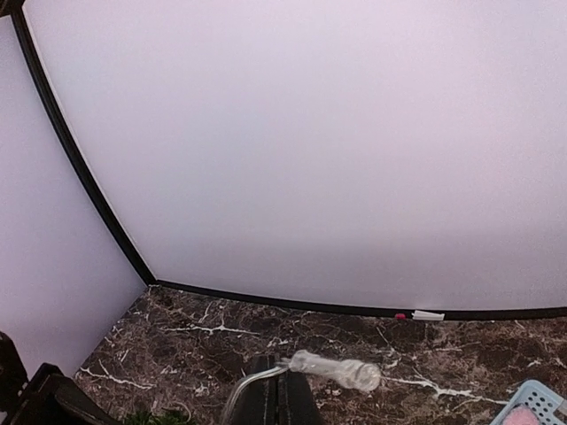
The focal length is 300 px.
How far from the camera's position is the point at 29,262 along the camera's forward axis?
594 millimetres

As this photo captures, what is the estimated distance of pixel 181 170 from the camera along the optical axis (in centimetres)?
59.3

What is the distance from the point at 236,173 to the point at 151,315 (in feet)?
1.611

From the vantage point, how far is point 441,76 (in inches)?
12.24

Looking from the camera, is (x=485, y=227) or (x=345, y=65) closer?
(x=345, y=65)

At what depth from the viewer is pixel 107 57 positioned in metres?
0.501

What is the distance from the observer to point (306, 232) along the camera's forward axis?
0.548 meters

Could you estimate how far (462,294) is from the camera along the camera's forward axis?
0.476 metres

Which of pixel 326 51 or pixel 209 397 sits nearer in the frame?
pixel 326 51

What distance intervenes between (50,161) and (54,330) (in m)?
0.458

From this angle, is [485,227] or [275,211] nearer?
[485,227]

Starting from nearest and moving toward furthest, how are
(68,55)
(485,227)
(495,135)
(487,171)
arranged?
(495,135) < (487,171) < (485,227) < (68,55)

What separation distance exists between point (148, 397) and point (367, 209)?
0.574 metres

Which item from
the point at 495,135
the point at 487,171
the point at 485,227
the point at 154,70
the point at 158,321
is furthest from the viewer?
the point at 158,321

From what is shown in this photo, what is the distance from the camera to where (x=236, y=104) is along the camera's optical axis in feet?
1.500

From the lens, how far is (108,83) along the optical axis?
54.1cm

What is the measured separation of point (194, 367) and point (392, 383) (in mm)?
396

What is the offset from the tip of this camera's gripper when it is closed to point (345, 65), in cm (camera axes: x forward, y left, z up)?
(26.3, -9.2, 24.5)

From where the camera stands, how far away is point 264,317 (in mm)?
642

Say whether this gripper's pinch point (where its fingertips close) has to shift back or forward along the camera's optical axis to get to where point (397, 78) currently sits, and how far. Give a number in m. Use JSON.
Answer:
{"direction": "forward", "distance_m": 0.244}

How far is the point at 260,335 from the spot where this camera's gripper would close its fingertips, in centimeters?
54.8

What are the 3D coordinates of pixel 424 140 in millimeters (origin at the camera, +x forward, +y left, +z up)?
(368, -201, 98)

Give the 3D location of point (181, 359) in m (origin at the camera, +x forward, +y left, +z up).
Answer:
(0.598, 0.208, -0.322)

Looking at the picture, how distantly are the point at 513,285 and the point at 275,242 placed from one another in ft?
1.528

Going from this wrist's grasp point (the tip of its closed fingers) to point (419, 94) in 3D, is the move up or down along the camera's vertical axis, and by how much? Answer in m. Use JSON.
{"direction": "up", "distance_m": 0.203}

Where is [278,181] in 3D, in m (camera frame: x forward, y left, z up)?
(0.511, -0.006, 0.053)

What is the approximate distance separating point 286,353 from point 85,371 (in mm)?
550
